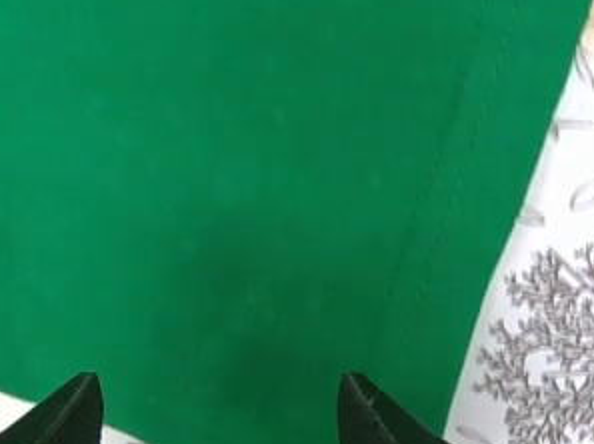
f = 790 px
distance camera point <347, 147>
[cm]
16 cm
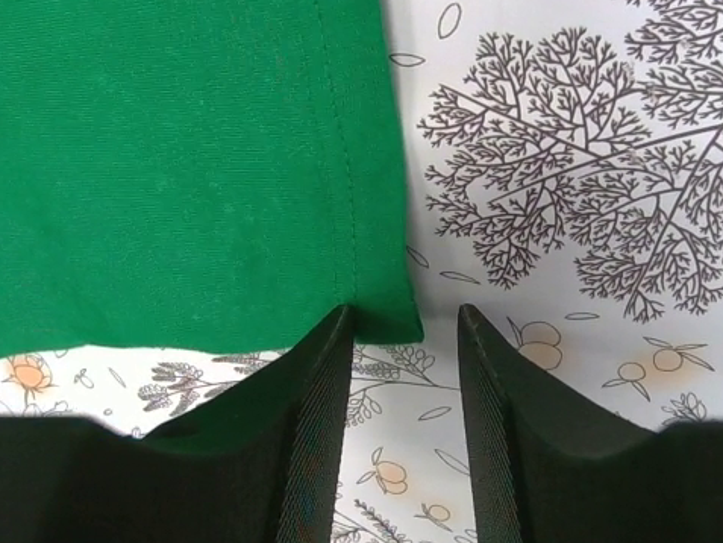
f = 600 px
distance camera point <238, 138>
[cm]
15 cm
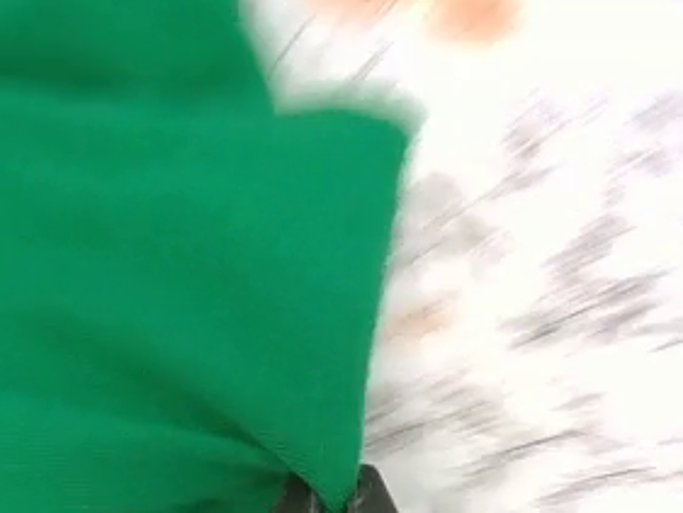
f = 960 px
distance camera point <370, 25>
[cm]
30 cm
